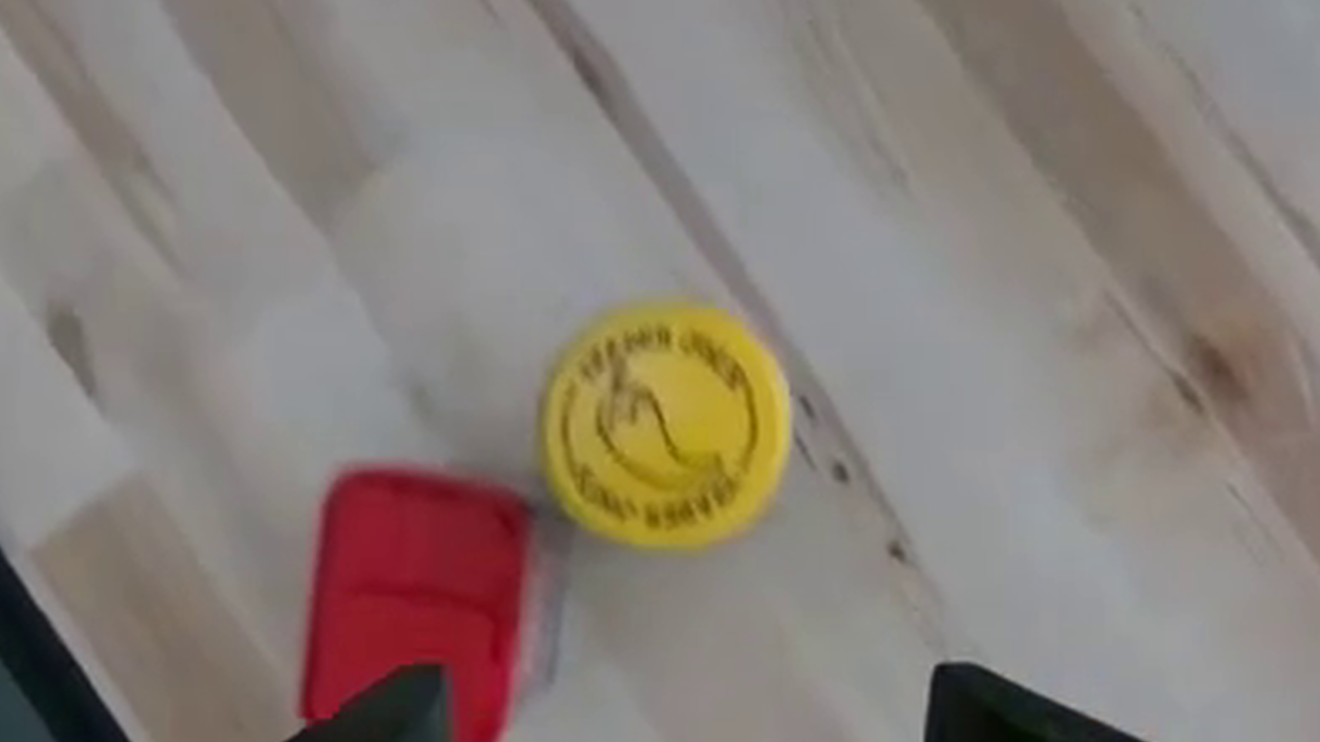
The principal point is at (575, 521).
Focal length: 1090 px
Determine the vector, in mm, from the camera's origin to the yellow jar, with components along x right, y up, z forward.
(14, 19, 206)
